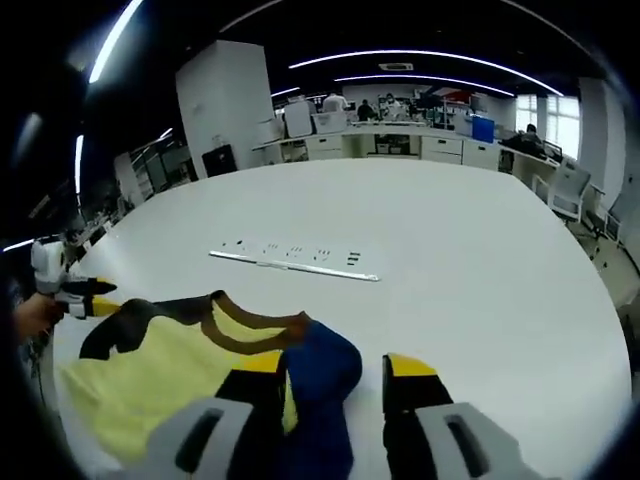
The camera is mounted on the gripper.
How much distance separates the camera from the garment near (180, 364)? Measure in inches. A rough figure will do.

Approximately 6 in.

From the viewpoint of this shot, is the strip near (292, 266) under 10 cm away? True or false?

false

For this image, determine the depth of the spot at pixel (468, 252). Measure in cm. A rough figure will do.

The spot at pixel (468, 252) sits about 26 cm away.

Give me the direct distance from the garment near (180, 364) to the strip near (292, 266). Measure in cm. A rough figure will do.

Straight line: 19 cm.

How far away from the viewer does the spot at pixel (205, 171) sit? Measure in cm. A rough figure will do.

I'd estimate 239 cm.

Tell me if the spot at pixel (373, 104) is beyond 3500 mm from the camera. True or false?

true

